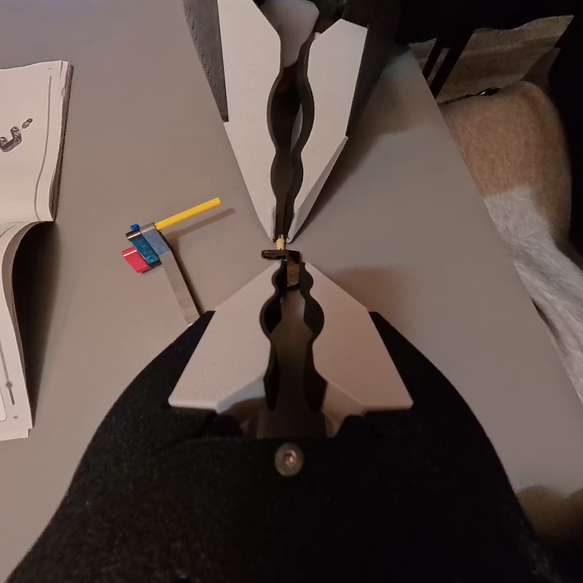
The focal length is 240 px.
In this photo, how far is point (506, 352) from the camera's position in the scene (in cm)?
14.3

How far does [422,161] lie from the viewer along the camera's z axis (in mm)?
175

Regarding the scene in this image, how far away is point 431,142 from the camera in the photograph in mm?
179

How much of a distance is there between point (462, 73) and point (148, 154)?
62.86 inches

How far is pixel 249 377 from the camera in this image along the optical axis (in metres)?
0.071

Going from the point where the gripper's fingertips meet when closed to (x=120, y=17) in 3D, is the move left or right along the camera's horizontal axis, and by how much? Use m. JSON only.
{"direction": "left", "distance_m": 0.143}

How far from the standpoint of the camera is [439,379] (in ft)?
0.232

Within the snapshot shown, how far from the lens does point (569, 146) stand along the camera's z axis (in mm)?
232

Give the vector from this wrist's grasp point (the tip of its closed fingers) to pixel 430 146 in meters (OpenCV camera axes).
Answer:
(0.101, -0.091, 0.025)

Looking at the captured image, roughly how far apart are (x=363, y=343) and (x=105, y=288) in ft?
0.506

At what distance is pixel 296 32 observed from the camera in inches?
4.66

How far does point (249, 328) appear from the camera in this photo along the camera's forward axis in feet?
0.290

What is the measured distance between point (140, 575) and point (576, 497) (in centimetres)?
20.0

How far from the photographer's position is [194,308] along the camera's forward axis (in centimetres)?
14.0

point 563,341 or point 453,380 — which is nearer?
point 453,380

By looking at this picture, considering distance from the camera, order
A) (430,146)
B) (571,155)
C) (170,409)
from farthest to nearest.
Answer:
1. (571,155)
2. (430,146)
3. (170,409)

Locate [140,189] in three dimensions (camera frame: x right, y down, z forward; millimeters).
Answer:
(-103, -69, 166)

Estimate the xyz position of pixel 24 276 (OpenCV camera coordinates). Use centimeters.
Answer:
(-16.4, -0.9, 15.0)

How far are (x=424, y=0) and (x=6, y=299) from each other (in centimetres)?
32.8

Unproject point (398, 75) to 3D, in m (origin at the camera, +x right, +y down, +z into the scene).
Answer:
(0.085, -0.171, 0.194)

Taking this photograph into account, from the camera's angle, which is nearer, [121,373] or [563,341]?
[121,373]

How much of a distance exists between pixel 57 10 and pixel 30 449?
1.099 ft

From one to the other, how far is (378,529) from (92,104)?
0.925 ft

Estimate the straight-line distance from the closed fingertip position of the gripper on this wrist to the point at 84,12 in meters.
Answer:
0.286

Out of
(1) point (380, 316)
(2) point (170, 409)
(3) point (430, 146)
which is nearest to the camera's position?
(2) point (170, 409)

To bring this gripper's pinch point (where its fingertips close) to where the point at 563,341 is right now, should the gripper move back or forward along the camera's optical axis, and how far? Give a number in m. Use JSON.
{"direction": "forward", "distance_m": 0.064}

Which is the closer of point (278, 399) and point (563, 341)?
point (278, 399)
